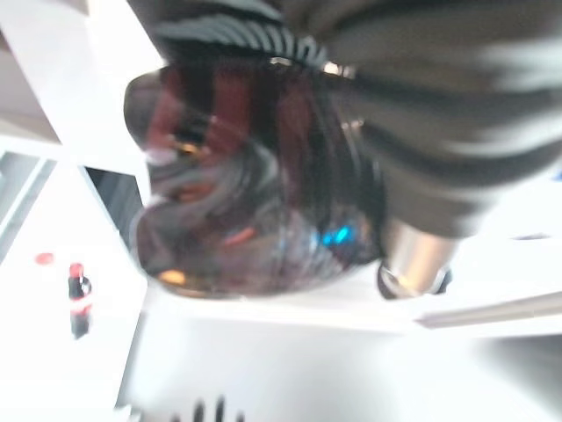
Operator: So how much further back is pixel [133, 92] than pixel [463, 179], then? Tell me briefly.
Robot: Just about 4.5 cm.
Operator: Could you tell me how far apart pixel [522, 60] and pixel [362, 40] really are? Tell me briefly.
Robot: It's about 2.7 cm.
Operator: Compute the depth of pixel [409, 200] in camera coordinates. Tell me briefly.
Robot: Somewhere near 7.9 cm.
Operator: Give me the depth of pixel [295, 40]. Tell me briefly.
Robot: Somewhere near 8.3 cm.
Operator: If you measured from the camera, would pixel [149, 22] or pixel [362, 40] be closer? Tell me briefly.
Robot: That's pixel [362, 40].
